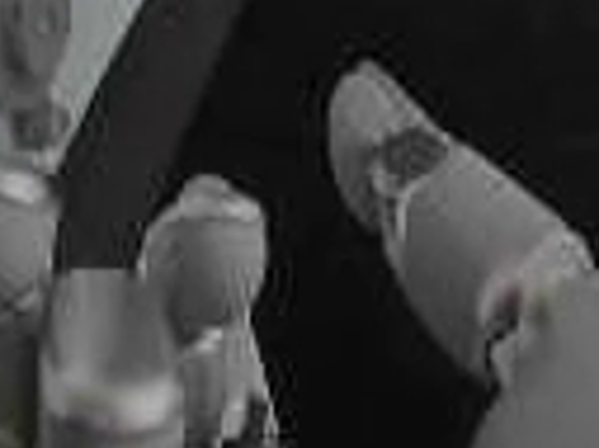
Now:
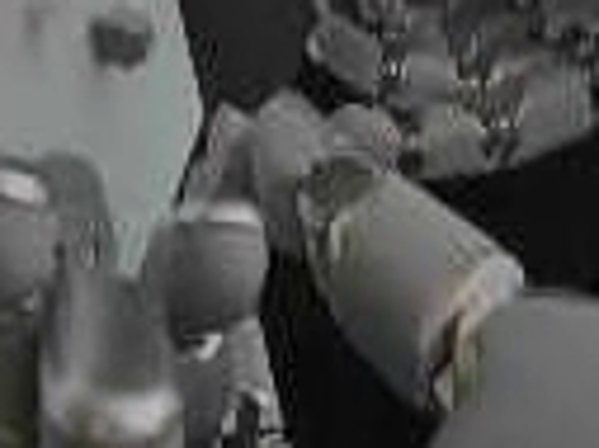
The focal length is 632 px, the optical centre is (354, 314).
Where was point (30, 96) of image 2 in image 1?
out of view
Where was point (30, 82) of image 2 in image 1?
out of view
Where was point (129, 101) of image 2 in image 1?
out of view
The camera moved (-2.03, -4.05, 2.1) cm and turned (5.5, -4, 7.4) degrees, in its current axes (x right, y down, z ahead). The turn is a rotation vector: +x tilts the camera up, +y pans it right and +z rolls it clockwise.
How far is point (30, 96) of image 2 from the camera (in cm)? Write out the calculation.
Same point in image 1: out of view, so can't triangulate
Depth by eye ≈ 20.1 cm
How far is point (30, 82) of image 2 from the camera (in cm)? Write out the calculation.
Same point in image 1: out of view, so can't triangulate
Depth by eye ≈ 19.9 cm
